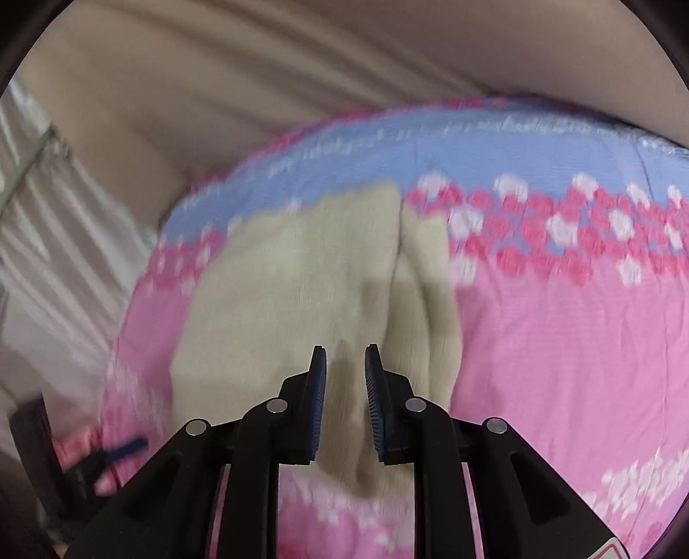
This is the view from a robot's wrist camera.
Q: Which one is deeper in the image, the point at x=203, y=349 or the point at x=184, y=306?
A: The point at x=184, y=306
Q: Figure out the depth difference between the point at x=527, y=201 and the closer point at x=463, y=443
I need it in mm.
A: About 151 millimetres
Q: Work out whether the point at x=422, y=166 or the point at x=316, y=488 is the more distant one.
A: The point at x=422, y=166
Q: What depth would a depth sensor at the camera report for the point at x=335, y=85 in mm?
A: About 362 millimetres
